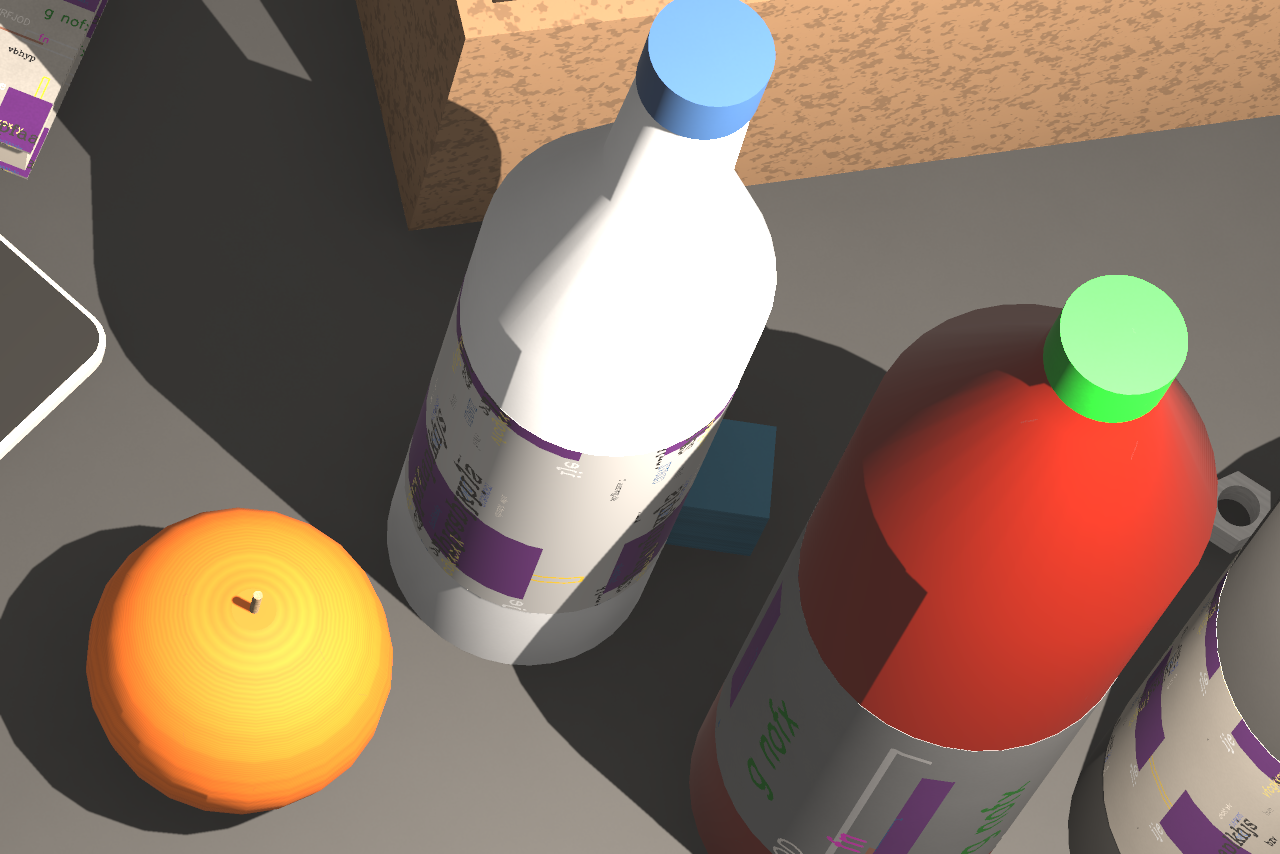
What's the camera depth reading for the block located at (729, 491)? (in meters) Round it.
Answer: Depth: 1.4 meters.
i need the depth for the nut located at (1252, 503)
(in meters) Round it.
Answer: It's roughly 1.5 meters from the lens.
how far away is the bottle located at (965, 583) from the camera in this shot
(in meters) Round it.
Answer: I'd estimate 1.2 meters.
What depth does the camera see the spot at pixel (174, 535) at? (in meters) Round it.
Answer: Roughly 1.4 meters.
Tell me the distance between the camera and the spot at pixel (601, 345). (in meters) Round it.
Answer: 1.3 meters, roughly.
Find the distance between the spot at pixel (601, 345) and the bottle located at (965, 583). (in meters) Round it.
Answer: The distance is about 0.1 meters.
